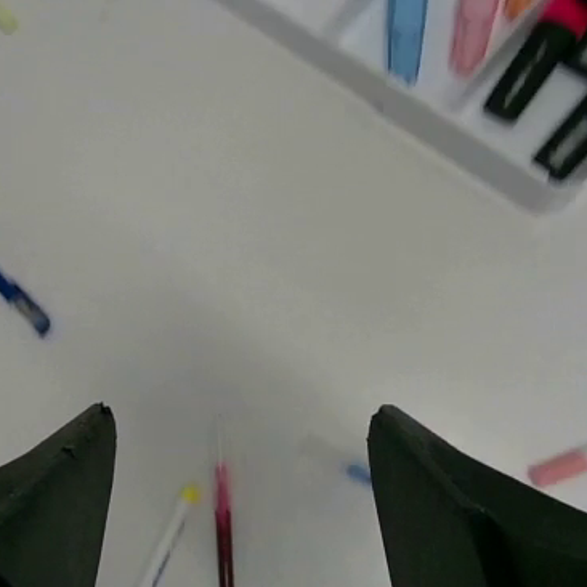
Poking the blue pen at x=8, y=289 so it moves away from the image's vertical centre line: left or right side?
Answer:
Right
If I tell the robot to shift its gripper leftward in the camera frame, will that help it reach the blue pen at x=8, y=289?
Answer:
Yes
